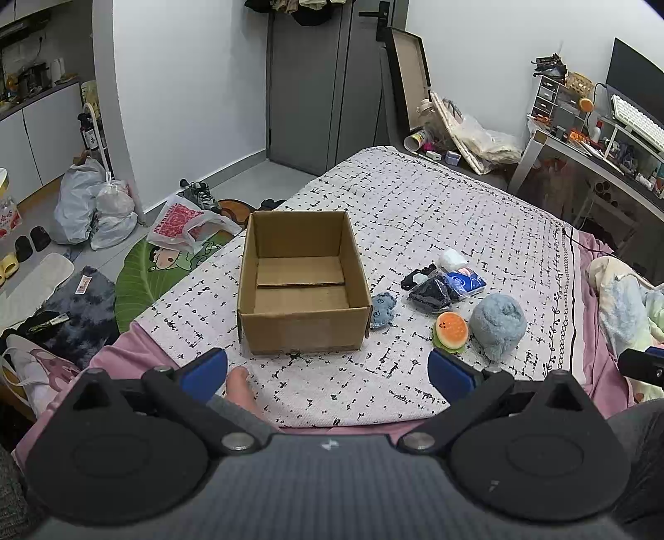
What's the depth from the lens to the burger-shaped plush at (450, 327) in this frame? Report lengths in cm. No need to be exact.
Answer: That's 39 centimetres.
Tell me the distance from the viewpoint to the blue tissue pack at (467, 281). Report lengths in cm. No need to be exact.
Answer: Close to 47 centimetres.
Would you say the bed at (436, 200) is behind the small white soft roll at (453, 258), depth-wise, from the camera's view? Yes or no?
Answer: Yes.
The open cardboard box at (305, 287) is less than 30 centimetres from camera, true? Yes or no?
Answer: No.
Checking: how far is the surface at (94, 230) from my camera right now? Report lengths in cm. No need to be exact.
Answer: Roughly 111 centimetres from the viewpoint.
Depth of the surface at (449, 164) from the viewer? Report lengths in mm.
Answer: The surface at (449, 164) sits about 959 millimetres away.
